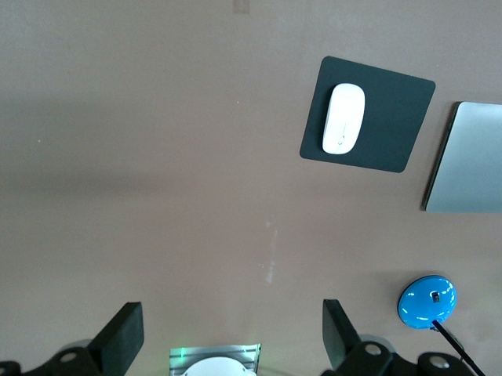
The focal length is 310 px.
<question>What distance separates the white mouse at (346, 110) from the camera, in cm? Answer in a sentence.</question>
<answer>The white mouse at (346, 110) sits 47.3 cm from the camera.</answer>
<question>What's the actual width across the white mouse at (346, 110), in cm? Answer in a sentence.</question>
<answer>Width-wise, the white mouse at (346, 110) comes in at 5.9 cm.</answer>
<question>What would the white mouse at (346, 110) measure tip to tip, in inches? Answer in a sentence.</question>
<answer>The actual length of the white mouse at (346, 110) is close to 4.4 in.</answer>
